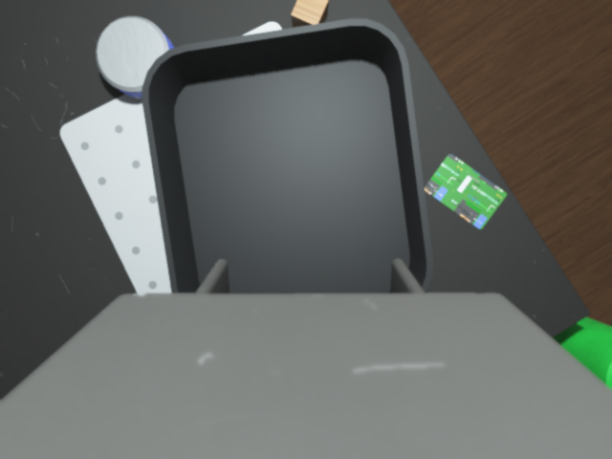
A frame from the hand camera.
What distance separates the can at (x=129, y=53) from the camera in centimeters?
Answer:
42.8 cm
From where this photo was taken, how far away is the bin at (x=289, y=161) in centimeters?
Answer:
46.0 cm
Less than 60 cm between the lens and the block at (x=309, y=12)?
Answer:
yes
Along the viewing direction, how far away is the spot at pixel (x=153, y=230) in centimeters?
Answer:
47.1 cm
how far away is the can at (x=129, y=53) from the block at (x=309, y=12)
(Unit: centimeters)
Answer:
20.8 cm
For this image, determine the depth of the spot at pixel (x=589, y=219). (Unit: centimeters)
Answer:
108.7 cm
